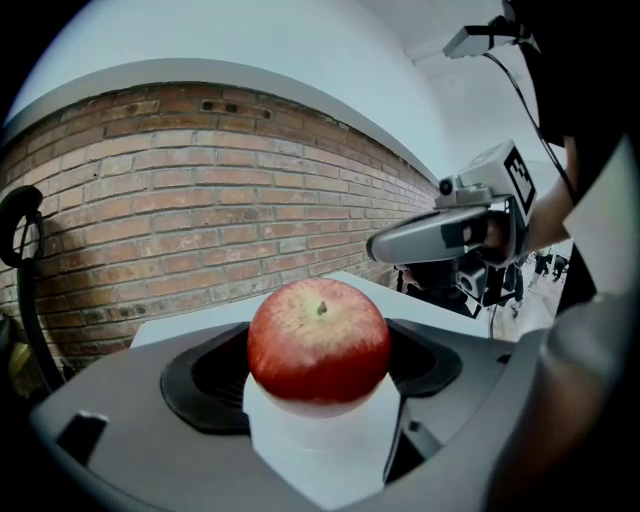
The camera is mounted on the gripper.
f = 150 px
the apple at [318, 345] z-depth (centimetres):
6.4
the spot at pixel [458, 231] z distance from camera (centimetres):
9.0
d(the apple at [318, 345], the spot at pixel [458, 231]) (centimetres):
12.4
